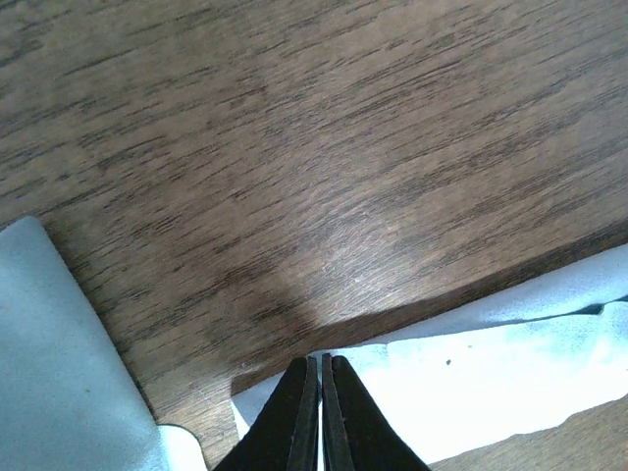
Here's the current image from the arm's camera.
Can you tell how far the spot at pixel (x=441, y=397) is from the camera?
10.4 centimetres
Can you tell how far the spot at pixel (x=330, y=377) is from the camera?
8.1 centimetres
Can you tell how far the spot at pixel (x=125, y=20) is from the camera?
7.3 centimetres
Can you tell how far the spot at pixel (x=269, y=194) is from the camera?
8.9 centimetres
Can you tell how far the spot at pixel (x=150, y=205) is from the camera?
8.4 centimetres
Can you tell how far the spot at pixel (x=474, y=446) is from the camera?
12.2 centimetres
